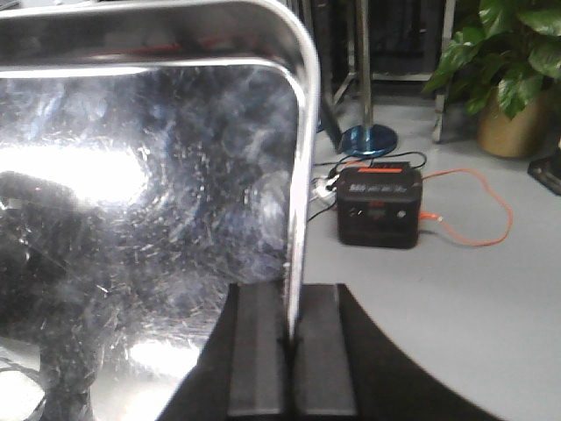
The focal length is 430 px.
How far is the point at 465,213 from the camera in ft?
5.507

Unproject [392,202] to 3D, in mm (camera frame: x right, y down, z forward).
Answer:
(396, 22, 1538)

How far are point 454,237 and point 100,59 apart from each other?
1.556 m

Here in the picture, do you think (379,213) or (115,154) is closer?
(115,154)

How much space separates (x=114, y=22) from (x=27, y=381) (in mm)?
160

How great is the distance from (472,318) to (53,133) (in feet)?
4.484

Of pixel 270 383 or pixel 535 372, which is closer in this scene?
pixel 270 383

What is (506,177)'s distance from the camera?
1.782 m

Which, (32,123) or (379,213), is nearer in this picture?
(32,123)

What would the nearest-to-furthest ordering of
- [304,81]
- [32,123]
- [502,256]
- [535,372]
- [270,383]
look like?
1. [270,383]
2. [304,81]
3. [32,123]
4. [535,372]
5. [502,256]

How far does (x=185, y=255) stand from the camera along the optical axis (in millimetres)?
185

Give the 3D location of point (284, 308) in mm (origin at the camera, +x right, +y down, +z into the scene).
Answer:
(1, 29, 113)

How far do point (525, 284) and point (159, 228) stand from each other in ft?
4.947

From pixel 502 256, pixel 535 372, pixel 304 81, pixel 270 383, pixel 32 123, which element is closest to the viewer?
pixel 270 383

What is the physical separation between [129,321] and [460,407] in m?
0.151

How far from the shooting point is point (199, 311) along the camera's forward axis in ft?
0.576

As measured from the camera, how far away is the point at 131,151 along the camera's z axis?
206 millimetres

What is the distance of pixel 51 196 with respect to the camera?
0.213 metres

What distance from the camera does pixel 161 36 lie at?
0.191 m

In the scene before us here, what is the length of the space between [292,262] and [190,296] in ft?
0.228

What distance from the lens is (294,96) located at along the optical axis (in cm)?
18.2

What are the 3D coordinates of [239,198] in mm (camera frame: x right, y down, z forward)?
(-17, 1, 180)

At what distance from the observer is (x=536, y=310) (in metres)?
1.324
